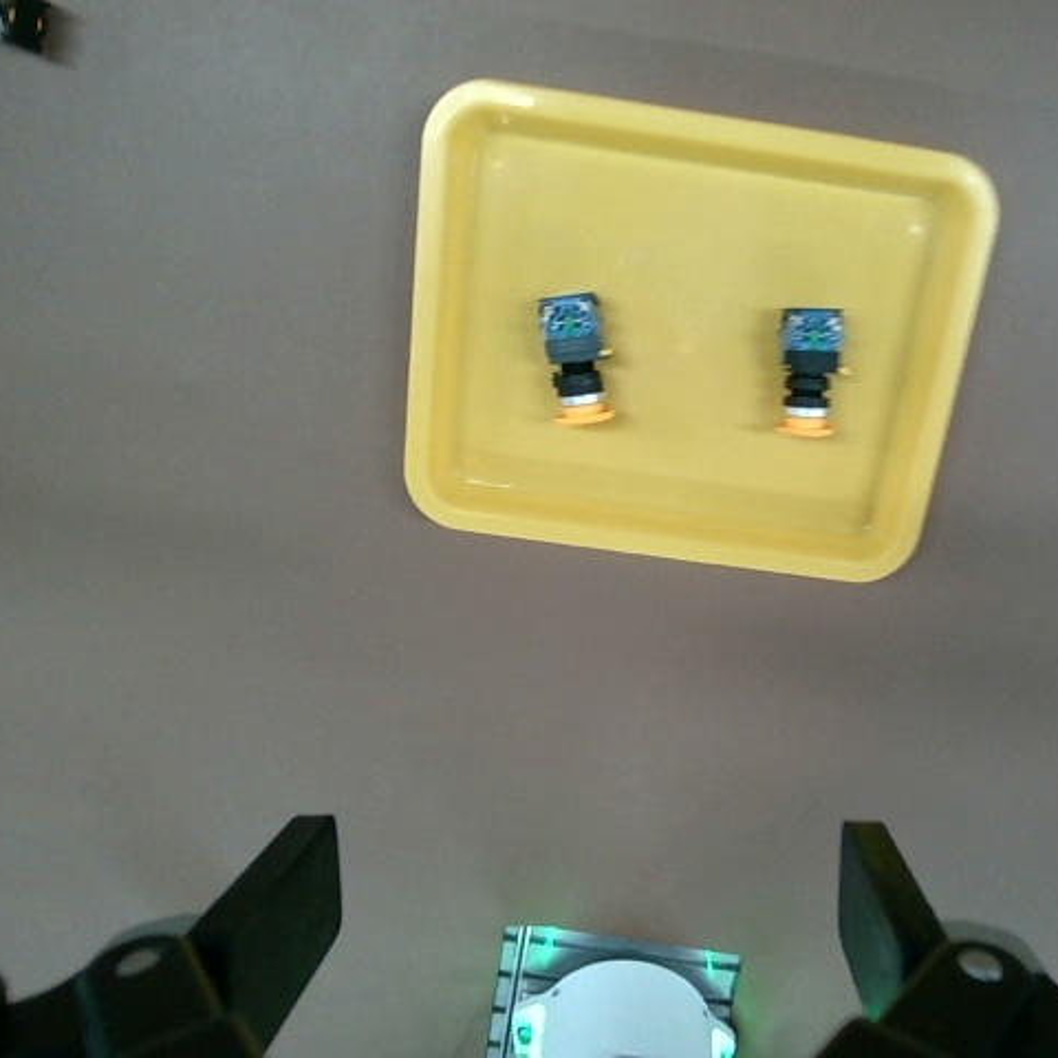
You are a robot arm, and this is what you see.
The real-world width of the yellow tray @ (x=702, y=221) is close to 333 millimetres.
